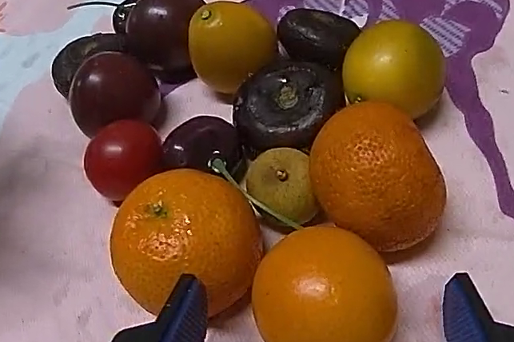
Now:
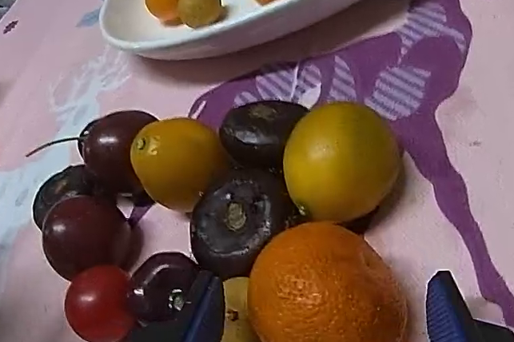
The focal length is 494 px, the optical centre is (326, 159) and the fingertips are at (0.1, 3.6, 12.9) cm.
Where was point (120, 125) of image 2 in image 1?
[171, 1]
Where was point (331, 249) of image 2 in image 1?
[404, 121]
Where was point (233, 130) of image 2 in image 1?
[297, 25]
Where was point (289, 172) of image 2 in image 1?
[351, 68]
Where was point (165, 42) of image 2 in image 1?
out of view
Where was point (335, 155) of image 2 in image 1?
[401, 60]
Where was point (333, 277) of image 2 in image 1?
[409, 140]
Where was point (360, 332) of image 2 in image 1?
[424, 192]
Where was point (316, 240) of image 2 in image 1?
[390, 112]
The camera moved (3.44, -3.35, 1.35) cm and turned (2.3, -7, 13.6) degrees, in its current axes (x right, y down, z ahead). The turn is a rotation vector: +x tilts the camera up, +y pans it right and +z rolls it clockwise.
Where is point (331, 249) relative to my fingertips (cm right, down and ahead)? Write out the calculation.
In image 1: (404, 121)
Lens distortion: small
Without the rotation = (404, 121) rotated by (-2.3, 7, -13.6) degrees = (457, 115)
Disparity in y = 115 − 249 = -134 px
Pixels from centre = 115 − 159 = -44 px
Depth = (focal length × move down − pixels from centre × move ahead) / disparity = (494 × (-3.35) − (-44) × 1.35) / (-134) = (-1654.9 − (-59.4)) / (-134) = -1595.5 / (-134) = 11.9 cm
Right of the camera = (x − centre x) × depth / focal length = (331 − 326) × 11.9 / 494 = 0.1 cm
Down from the camera = (y − centre y) × depth / focal length = (249 − 159) × 11.9 / 494 = 2.2 cm
From the fingertips = (right, down, depth) − fingertips = (0.1, 2.2, 11.9) − (0.1, 3.6, 12.9) = (0.0, -1.4, -1.0) cm
Is that point where the fingertips would close? maybe
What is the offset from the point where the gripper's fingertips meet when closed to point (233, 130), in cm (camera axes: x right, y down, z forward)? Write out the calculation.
In image 1: (297, 25)
Lens distortion: small
Without the rotation = (297, 25) rotated by (-2.3, 7, -13.6) degrees = (329, 50)
Disparity in x = 329 − 233 = 96 px
Pixels from centre = 329 − 326 = 3 px
Depth = (focal length × move right − pixels from centre × move ahead) / disparity = (494 × 3.44 − 3 × 1.35) / 96 = (1699.36 − 4.05) / 96 = 1695.31 / 96 = 17.7 cm
Right of the camera = (x − centre x) × depth / focal length = (233 − 326) × 17.7 / 494 = -3.3 cm
Down from the camera = (y − centre y) × depth / focal length = (130 − 159) × 17.7 / 494 = -1.0 cm
From the fingertips = (right, down, depth) − fingertips = (-3.3, -1.0, 17.7) − (0.1, 3.6, 12.9) = (-3.4, -4.6, 4.8) cm
Is that point where the fingertips would close? no
